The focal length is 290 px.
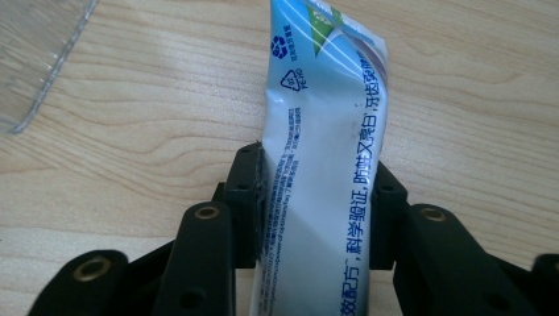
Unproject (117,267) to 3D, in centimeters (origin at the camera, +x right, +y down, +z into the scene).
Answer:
(-3.2, 2.2, 5.7)

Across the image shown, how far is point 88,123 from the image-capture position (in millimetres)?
114

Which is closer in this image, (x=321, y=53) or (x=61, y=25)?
(x=321, y=53)

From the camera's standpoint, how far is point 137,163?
11.2cm

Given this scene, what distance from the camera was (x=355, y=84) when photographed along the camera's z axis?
0.077 meters

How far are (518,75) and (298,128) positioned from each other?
11.2 cm

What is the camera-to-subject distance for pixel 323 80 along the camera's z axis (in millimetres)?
80

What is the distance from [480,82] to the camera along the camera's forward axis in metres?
0.124

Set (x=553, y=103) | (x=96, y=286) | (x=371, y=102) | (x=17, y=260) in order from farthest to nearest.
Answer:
(x=553, y=103) > (x=17, y=260) > (x=371, y=102) > (x=96, y=286)

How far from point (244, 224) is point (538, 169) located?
0.124m

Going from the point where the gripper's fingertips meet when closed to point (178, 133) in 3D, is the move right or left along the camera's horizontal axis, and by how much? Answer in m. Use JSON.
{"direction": "left", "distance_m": 0.049}

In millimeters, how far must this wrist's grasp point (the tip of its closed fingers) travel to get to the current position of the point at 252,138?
24

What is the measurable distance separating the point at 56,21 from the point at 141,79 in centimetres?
3.7

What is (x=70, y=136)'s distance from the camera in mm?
113

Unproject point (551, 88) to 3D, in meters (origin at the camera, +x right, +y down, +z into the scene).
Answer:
(0.120, -0.030, 0.125)

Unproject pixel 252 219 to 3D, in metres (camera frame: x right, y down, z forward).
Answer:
(-0.007, 0.016, 0.077)

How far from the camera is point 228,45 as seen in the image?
0.123m

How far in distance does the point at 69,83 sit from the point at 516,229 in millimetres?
190

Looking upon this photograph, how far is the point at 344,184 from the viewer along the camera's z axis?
7.7cm

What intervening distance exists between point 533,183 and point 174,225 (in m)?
0.145

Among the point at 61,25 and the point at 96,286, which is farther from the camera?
the point at 61,25

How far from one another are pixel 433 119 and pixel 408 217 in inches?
2.62

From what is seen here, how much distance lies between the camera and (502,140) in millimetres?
120

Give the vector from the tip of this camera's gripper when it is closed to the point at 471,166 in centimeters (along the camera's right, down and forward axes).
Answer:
(7.0, -0.3, 0.5)

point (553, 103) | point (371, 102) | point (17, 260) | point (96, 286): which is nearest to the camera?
point (96, 286)

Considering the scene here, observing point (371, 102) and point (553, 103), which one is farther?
point (553, 103)

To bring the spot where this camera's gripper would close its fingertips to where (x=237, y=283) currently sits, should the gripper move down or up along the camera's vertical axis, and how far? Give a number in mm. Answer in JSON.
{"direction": "down", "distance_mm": 32}
